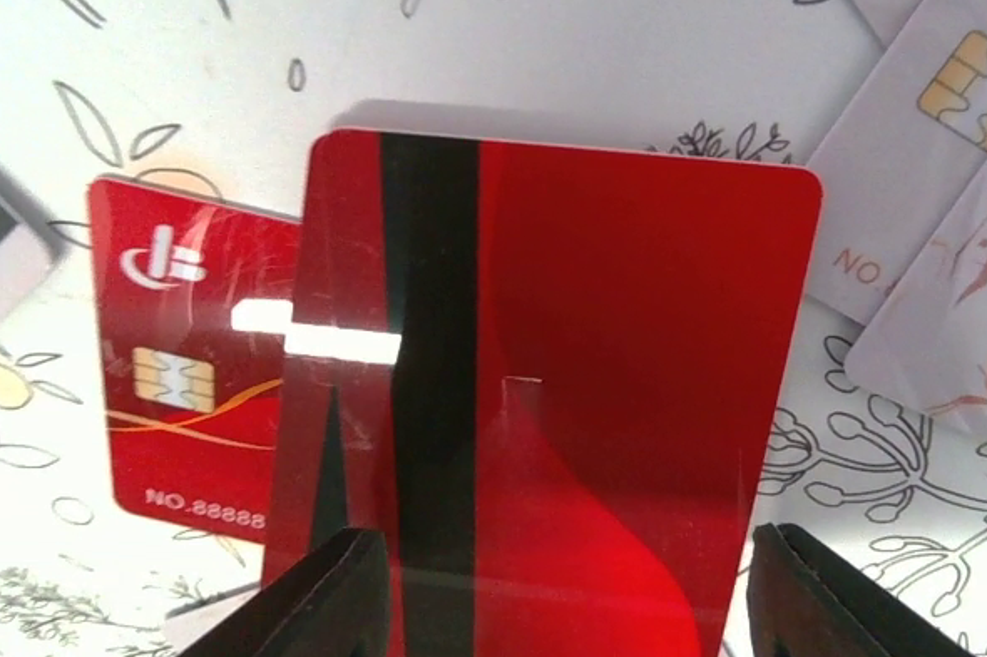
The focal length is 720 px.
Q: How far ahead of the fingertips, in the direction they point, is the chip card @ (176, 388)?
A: About 1.1cm along the axis.
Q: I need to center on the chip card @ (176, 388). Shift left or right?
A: I'd say left.
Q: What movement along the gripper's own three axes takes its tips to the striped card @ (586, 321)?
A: 0.1cm to the right, 3.4cm up and 0.5cm forward.
